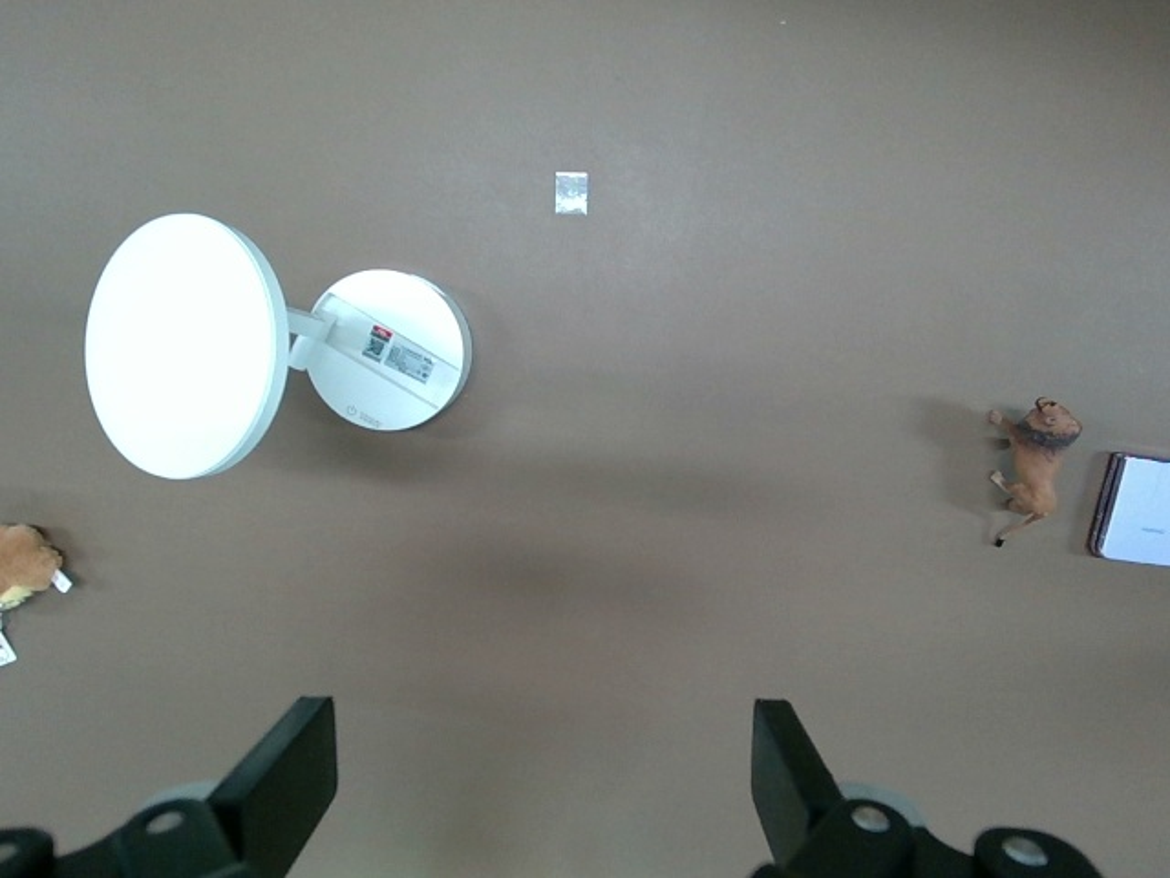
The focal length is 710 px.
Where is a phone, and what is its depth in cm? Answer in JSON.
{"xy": [1134, 507], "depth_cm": 56.7}
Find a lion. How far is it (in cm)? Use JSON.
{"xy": [1037, 467], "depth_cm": 53.7}
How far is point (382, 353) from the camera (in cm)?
52.1
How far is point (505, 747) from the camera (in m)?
0.613
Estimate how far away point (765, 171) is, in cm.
52.5
